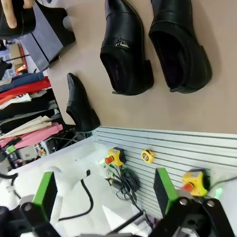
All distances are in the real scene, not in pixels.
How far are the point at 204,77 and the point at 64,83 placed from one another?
30.43 inches

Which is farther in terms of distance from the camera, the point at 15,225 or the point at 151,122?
the point at 151,122

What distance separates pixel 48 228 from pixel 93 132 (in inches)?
44.80

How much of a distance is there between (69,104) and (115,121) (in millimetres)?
221

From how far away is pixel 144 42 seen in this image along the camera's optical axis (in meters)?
0.428

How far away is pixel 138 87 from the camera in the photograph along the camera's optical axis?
0.429m

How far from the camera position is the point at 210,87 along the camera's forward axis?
341 millimetres

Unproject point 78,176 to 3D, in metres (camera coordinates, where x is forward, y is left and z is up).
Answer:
(0.974, 0.218, -0.321)

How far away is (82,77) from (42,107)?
51.48 inches

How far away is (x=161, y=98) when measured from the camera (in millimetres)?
461

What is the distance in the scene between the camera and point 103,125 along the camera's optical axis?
754 millimetres

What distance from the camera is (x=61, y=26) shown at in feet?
2.121

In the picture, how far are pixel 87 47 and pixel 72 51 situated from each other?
0.136 m

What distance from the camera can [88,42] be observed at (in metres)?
0.620

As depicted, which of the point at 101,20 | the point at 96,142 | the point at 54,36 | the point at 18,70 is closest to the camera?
the point at 101,20

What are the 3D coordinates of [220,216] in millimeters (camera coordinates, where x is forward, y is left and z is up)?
(83, -58, -54)

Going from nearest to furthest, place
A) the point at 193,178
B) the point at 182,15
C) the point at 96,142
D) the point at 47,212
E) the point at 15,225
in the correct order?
the point at 15,225, the point at 47,212, the point at 182,15, the point at 193,178, the point at 96,142

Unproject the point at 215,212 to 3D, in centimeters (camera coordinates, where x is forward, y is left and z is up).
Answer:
(8.6, -5.6, -5.2)

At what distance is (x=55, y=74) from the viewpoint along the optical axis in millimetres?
989

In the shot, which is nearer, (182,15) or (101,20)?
(182,15)

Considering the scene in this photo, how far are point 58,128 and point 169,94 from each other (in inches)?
69.47

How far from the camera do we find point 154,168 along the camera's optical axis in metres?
0.815

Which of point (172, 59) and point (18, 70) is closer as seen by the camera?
point (172, 59)
